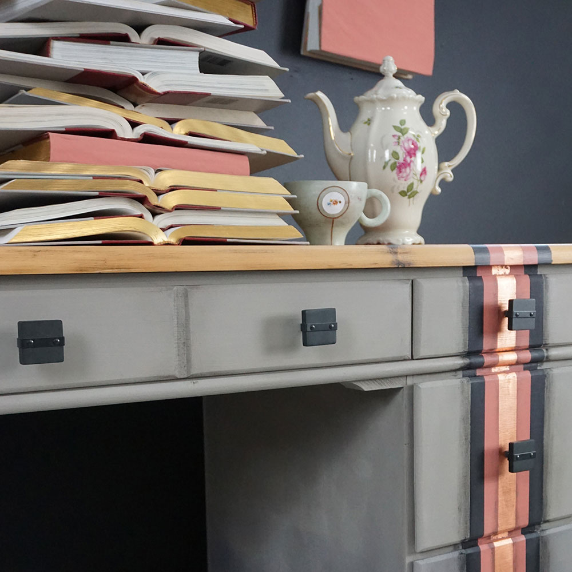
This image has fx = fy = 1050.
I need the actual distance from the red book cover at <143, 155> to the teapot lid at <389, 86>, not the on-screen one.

Around 34.0cm.

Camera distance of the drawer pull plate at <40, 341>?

Roughly 99.7cm.

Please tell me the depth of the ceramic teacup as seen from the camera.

That's 120.5cm.

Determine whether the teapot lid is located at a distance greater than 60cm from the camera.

Yes

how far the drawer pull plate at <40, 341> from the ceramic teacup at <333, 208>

Close to 38.2cm.

